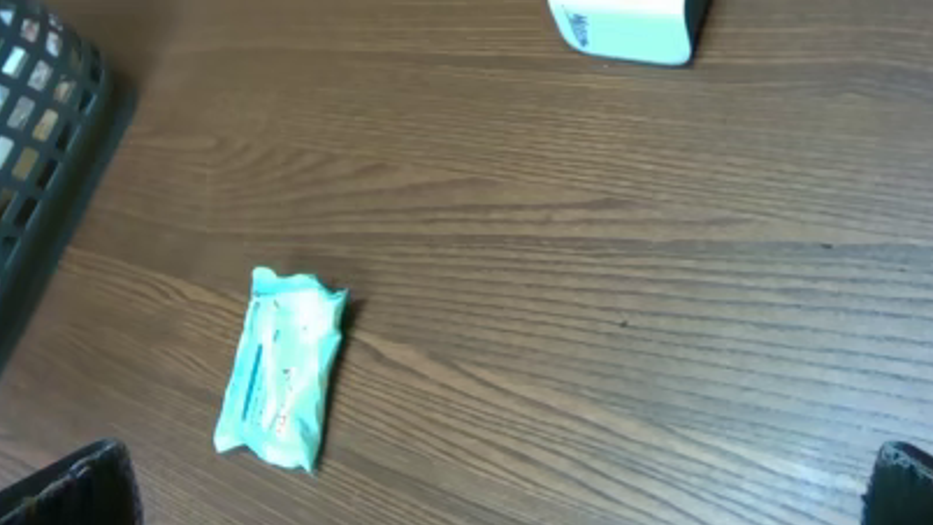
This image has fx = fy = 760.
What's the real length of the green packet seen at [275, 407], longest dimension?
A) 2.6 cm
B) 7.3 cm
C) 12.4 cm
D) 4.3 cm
C) 12.4 cm
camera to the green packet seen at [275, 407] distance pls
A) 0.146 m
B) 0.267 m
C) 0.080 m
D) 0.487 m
D) 0.487 m
